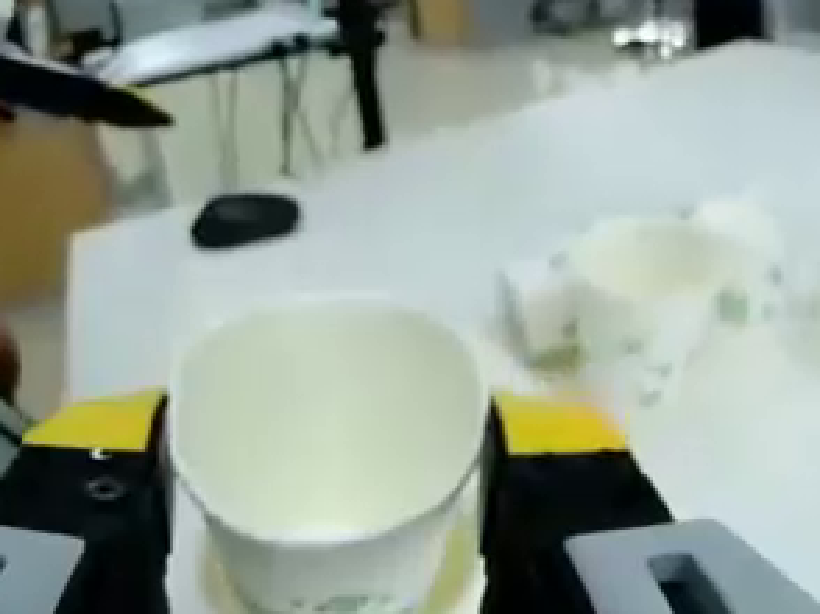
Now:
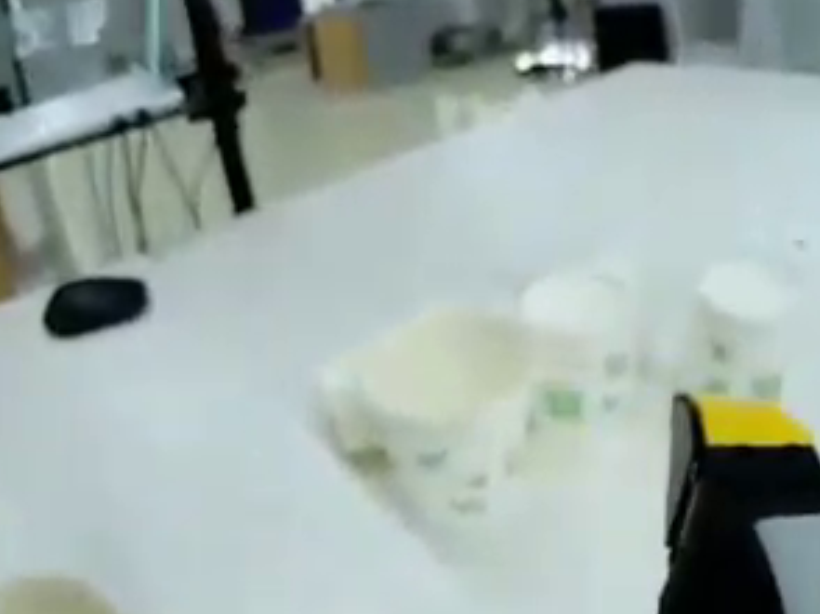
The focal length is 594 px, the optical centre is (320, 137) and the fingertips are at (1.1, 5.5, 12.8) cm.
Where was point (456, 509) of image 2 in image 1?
[640, 398]
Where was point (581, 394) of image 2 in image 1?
[748, 299]
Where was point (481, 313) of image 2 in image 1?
[666, 224]
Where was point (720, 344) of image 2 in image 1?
out of view
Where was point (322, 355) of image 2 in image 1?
[485, 272]
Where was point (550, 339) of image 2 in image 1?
[727, 248]
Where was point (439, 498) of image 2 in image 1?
[625, 387]
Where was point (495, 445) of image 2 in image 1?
[682, 337]
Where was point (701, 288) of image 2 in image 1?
out of view
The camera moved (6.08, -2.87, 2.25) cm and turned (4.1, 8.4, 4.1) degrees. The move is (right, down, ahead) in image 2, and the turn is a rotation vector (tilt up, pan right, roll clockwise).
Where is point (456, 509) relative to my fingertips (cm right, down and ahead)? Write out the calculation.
Same point in image 1: (640, 398)
Lens distortion: too large to triangulate
Depth by eye ≈ 20.5 cm
Right of the camera ≈ 5.6 cm
Down from the camera ≈ 15.3 cm
From the fingertips = (right, down, depth) − fingertips = (5.6, 15.3, 20.5) − (1.1, 5.5, 12.8) = (4.5, 9.8, 7.7) cm
Between the fingers? no
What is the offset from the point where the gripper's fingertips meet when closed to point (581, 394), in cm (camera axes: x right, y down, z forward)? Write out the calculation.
Same point in image 1: (748, 299)
Lens distortion: too large to triangulate
Depth by eye ≈ 21.2 cm
Right of the camera ≈ 10.8 cm
Down from the camera ≈ 10.7 cm
From the fingertips = (right, down, depth) − fingertips = (10.8, 10.7, 21.2) − (1.1, 5.5, 12.8) = (9.7, 5.2, 8.4) cm
Between the fingers? no
